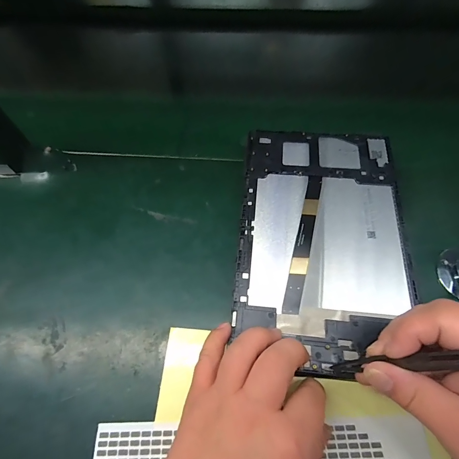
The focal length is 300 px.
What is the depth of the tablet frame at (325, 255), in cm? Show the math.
Edges: (325, 134), (325, 378)
True span ≈ 22.5 cm
Span in the image = 378 - 134 = 244 px
Depth = focal length · true span / span in the image = 300 · 22.5 / 244 = 27.7 cm
